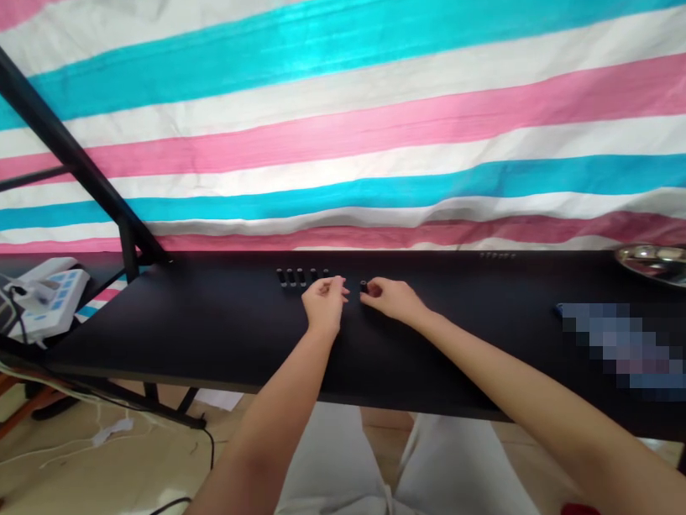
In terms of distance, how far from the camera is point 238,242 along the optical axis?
0.617 m

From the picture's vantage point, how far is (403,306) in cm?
38.1

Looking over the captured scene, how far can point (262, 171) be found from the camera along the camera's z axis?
0.456m

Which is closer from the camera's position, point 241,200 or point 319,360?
point 319,360

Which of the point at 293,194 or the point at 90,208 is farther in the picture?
the point at 90,208

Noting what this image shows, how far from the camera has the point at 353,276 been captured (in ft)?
2.428

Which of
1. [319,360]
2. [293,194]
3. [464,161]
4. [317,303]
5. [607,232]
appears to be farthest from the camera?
[607,232]

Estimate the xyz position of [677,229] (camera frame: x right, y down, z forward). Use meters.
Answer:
(0.551, -0.058, 0.525)

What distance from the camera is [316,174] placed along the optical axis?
46.7 cm

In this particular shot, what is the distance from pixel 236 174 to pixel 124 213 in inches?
12.70

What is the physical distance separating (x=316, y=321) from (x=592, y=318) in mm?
380

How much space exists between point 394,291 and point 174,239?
0.579m

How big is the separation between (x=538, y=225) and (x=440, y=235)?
165mm

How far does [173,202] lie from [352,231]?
390 millimetres

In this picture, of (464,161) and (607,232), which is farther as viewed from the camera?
(607,232)

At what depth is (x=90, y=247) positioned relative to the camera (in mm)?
693

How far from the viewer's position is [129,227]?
568 mm

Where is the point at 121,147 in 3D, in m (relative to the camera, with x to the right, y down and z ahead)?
(-0.395, -0.258, 0.451)

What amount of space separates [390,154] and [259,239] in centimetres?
34.4

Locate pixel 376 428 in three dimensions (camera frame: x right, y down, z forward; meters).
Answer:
(0.115, 0.781, 0.886)

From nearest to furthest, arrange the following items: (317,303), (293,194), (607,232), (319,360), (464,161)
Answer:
(319,360) < (317,303) < (464,161) < (293,194) < (607,232)

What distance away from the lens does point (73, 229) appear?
0.665 m

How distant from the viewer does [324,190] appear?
0.504m
